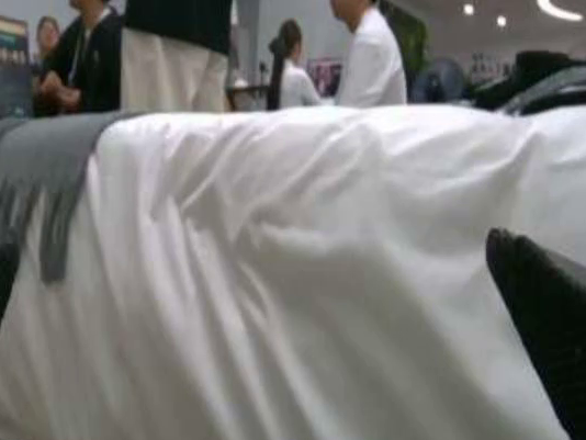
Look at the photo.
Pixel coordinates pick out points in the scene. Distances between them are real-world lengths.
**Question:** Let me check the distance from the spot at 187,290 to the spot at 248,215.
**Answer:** They're about 67 millimeters apart.

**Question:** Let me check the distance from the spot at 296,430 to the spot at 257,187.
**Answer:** They're about 127 millimeters apart.

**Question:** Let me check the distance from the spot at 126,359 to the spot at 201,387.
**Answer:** They're about 89 millimeters apart.

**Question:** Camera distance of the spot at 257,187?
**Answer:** Maybe 379 millimeters.

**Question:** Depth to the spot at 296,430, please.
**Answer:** Looks like 344 millimeters.

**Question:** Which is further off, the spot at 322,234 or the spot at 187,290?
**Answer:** The spot at 187,290, it's more distant.

